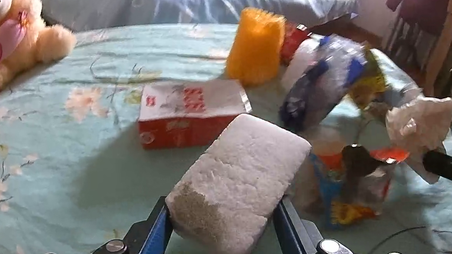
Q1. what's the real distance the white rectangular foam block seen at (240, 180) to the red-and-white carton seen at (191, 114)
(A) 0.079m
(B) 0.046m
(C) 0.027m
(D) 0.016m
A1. A

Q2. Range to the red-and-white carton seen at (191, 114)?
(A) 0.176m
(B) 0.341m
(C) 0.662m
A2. A

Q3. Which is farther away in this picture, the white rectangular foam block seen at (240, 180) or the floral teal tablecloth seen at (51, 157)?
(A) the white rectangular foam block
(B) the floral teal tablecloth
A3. B

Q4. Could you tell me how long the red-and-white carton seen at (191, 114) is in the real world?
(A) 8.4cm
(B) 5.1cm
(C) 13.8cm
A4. A

